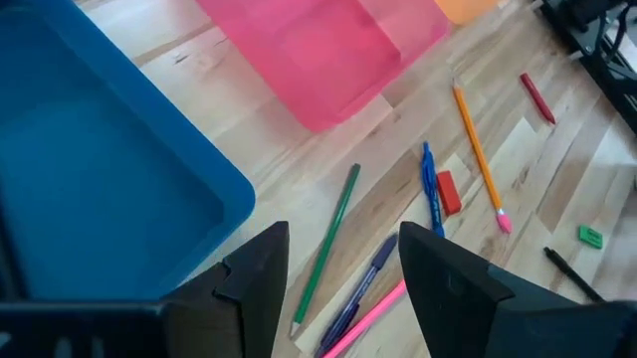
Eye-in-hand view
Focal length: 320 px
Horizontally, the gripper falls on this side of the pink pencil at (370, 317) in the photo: left
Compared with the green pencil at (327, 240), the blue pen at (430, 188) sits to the right in the photo.
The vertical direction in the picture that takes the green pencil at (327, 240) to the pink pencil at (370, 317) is down.
